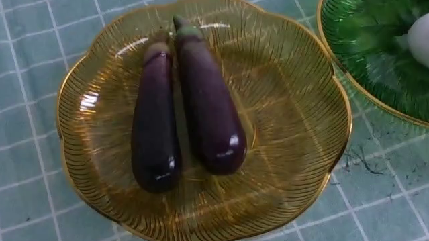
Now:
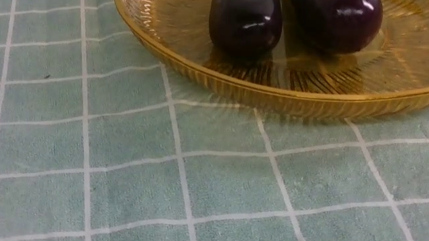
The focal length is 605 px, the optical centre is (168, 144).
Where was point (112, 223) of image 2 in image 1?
out of view
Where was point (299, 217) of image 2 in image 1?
out of view
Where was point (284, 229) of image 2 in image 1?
out of view
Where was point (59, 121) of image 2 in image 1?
out of view
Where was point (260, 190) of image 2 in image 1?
out of view
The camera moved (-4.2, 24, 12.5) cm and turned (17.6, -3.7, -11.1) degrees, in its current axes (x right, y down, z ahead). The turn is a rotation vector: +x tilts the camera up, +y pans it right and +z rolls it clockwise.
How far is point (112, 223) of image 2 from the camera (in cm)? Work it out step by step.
Same point in image 1: out of view, so can't triangulate
Depth ≈ 27.8 cm
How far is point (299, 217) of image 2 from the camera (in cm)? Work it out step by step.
Same point in image 1: out of view, so can't triangulate
Depth ≈ 27.9 cm
